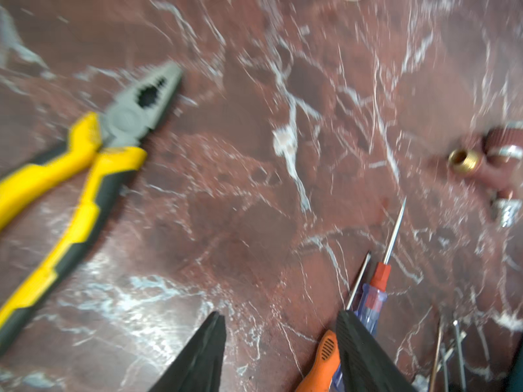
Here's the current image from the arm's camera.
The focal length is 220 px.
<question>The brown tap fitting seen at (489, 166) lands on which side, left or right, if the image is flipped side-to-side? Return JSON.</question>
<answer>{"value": "left"}</answer>
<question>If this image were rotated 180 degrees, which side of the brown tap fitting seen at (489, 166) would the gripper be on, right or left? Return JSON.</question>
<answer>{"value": "right"}</answer>
